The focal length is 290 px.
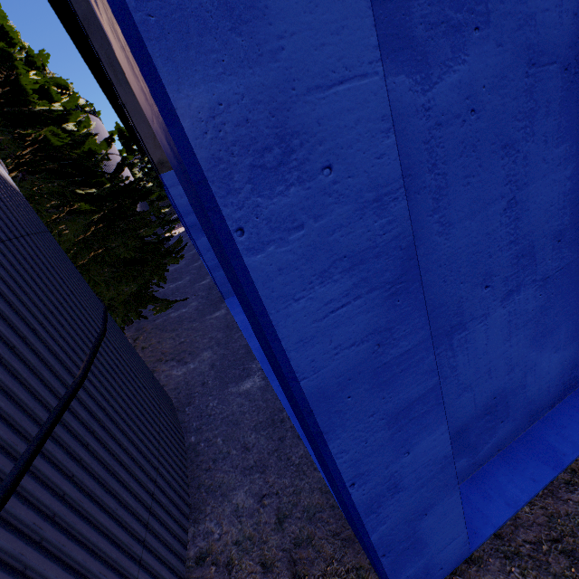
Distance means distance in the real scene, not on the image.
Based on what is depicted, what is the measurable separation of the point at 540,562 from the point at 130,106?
12627 millimetres

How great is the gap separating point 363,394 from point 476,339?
180 centimetres

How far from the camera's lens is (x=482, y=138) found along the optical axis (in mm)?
2219

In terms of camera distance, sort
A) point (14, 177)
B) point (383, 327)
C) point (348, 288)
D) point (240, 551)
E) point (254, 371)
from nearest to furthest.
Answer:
point (348, 288) → point (383, 327) → point (240, 551) → point (254, 371) → point (14, 177)

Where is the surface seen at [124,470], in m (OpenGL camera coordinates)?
(-2.05, -2.25, -3.59)

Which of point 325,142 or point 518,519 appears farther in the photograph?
point 518,519

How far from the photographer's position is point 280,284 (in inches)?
53.8

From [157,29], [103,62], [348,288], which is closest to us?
[157,29]

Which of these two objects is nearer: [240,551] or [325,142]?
[325,142]

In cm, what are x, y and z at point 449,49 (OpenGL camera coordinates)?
(105, 158, -191)

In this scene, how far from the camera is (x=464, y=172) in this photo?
2.24 meters

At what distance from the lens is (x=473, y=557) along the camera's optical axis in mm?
3045

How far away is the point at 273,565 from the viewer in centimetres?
358

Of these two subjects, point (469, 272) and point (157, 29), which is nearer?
point (157, 29)

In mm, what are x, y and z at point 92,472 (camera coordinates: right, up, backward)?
(-2121, -1975, -3121)

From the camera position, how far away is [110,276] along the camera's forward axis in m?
11.5

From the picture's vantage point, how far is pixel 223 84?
3.48 feet

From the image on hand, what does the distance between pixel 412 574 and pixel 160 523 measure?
308 centimetres

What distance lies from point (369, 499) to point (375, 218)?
6.59 feet

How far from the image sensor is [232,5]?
3.30 ft

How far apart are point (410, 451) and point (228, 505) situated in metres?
3.62

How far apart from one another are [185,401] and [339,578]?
490cm

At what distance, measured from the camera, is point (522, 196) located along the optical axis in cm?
257
